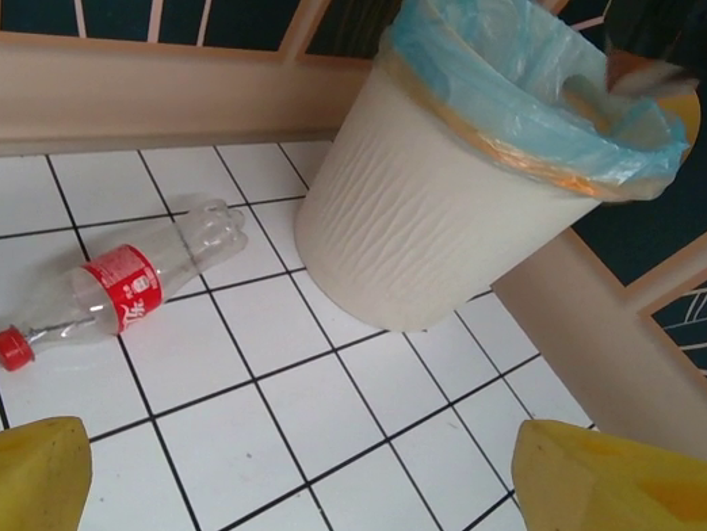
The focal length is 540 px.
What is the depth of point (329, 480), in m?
0.459
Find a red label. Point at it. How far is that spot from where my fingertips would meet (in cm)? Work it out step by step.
Where the fingertips would meet: at (302, 444), depth ≈ 9.4 cm
Red label: at (123, 270), depth ≈ 43.3 cm
Ahead = object depth − fingertip depth = 43.3 − 9.4 = 33.9 cm
Right of the fingertips ≈ -13.9 cm
Down from the fingertips ≈ -1.8 cm
Straight-line distance = √(ahead² + right² + down²) = √(33.9² + (-13.9)² + (-1.8)²) = 36.7 cm
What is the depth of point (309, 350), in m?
0.537
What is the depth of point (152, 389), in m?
0.444
